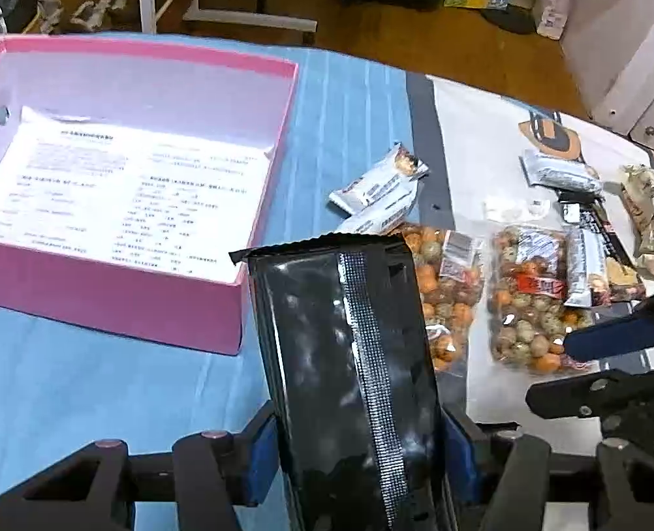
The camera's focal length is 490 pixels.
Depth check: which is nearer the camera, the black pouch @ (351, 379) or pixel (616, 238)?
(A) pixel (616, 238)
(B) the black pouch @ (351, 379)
(B) the black pouch @ (351, 379)

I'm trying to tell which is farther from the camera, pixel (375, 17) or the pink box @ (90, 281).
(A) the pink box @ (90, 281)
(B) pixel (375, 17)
(B) pixel (375, 17)

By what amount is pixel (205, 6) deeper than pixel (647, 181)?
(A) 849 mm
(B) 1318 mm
(A) 849 mm

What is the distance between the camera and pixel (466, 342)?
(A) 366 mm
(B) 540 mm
(A) 366 mm

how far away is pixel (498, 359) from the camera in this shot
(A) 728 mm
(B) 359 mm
(B) 359 mm

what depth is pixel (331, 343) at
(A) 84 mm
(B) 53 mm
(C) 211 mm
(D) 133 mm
(D) 133 mm

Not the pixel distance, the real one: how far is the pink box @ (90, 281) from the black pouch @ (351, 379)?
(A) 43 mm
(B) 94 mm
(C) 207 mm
(C) 207 mm

